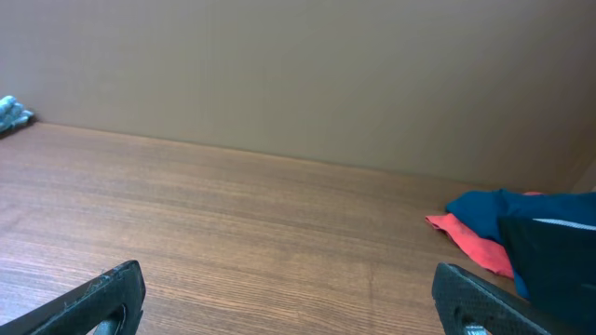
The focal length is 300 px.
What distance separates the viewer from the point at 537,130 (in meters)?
0.527

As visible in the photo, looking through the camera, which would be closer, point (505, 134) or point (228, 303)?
point (228, 303)

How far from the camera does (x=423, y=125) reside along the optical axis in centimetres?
54.9

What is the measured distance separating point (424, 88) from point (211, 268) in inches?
17.39

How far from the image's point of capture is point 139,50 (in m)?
0.557

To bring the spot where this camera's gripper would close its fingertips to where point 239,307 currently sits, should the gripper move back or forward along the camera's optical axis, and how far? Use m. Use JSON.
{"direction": "forward", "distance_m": 0.197}

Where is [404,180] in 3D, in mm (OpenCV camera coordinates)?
(210, 26, 580)

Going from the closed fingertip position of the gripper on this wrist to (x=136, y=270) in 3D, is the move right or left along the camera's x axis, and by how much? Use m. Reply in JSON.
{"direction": "left", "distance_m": 0.047}

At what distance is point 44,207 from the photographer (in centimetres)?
39.9

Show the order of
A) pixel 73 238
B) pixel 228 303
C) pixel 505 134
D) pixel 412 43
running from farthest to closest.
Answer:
pixel 505 134
pixel 412 43
pixel 73 238
pixel 228 303

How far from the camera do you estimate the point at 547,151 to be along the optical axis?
54.0 cm

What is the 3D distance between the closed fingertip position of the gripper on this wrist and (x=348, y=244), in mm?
314

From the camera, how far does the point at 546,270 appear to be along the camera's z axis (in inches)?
12.86

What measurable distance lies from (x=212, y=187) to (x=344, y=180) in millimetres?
233

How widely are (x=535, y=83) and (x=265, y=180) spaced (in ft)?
1.566

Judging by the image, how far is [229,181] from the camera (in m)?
0.508

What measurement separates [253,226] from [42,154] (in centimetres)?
42.4

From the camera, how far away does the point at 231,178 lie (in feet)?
1.711

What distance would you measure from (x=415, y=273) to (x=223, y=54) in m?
0.464

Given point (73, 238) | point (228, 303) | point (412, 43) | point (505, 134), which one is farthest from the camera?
point (505, 134)

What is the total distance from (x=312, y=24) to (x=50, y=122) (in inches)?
23.56

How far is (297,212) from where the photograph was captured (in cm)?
44.8

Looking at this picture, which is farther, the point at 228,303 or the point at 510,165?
the point at 510,165

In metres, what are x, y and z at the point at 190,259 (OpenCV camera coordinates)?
(-0.119, 0.106, 0.342)

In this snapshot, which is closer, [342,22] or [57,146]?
[342,22]

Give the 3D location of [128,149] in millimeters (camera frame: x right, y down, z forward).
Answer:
(-322, -33, 579)

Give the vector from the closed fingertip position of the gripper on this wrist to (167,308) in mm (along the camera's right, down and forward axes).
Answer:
(-121, 100, 188)
